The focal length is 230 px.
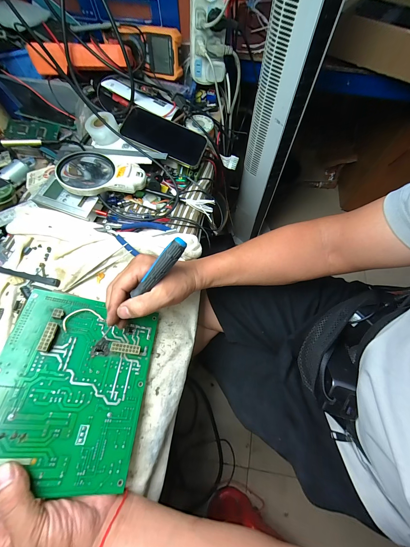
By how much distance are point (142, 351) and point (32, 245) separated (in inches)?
10.66

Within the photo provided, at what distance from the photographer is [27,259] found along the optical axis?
1.289 feet

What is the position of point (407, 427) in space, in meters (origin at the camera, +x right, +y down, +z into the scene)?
(0.208, 0.157, 0.241)

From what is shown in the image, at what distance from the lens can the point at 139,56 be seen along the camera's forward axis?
1.517ft

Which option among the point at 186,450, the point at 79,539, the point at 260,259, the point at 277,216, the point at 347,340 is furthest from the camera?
the point at 277,216

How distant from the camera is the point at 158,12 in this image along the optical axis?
427 millimetres

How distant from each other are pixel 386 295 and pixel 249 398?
29.3 cm

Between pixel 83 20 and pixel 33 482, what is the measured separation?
0.766 m

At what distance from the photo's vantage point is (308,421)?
36.0cm

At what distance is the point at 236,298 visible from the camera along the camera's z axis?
434 millimetres

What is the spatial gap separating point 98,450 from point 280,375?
10.90 inches

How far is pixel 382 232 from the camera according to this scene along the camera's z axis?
0.860 ft

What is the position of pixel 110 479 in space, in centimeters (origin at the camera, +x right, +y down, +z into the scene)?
(-9.7, 21.3, 26.5)

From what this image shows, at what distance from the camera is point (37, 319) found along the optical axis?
0.289 meters

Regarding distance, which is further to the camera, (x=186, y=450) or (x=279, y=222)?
(x=279, y=222)

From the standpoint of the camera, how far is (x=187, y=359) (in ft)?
1.197

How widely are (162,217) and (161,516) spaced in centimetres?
38.5

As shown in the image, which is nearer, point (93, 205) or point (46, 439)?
point (46, 439)

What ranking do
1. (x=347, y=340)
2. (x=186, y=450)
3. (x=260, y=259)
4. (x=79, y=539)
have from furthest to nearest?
(x=186, y=450)
(x=347, y=340)
(x=260, y=259)
(x=79, y=539)

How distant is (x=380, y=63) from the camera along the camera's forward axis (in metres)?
0.511

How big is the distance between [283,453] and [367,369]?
0.211 meters

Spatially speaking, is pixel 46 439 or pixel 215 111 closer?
pixel 46 439

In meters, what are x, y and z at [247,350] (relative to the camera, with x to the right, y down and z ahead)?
(0.083, 0.147, 0.457)
